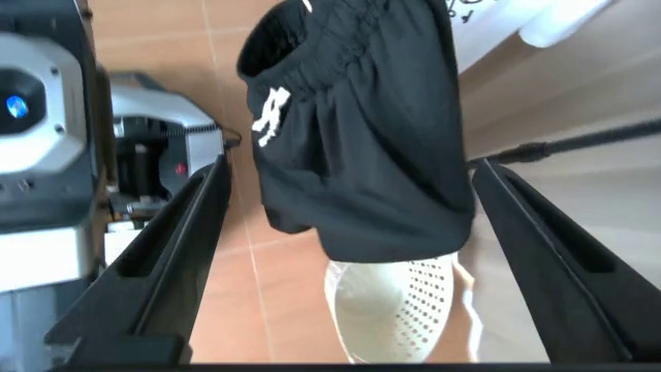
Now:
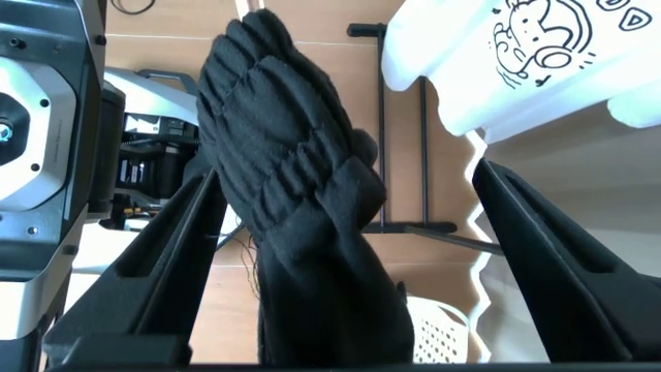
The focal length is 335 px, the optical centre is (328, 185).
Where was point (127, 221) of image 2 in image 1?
[110, 225]
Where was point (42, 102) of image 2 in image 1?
[52, 71]
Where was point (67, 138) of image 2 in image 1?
[80, 103]
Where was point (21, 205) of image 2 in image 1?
[51, 169]
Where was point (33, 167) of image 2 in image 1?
[57, 128]
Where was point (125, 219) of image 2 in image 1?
[108, 224]
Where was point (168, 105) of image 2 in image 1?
[130, 103]
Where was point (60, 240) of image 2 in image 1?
[93, 193]
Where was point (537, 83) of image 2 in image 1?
[463, 19]
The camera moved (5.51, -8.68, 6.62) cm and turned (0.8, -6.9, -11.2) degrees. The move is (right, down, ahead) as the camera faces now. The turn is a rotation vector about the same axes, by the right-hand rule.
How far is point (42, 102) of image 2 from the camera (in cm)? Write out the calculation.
Match in image 1: (52, 71)
Lens distortion: small
Corrected for the turn = (52, 71) rotated by (-0.8, 6.9, 11.2) degrees = (139, 42)
Disparity in x = 139 - 42 = 97 px
Pixels from centre = 139 - 328 = -189 px
Depth = (focal length × move right - pixels from centre × move ahead) / disparity = (335 × 5.51 - (-189) × 6.62) / 97 = (1845.85 - (-1251.18)) / 97 = 3097.03 / 97 = 31.9 cm
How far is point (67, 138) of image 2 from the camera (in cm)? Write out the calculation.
Match in image 1: (80, 103)
Lens distortion: small
Corrected for the turn = (80, 103) rotated by (-0.8, 6.9, 11.2) degrees = (156, 74)
Disparity in x = 156 - 67 = 89 px
Pixels from centre = 156 - 328 = -172 px
Depth = (focal length × move right - pixels from centre × move ahead) / disparity = (335 × 5.51 - (-172) × 6.62) / 89 = (1845.85 - (-1138.64)) / 89 = 2984.49 / 89 = 33.5 cm
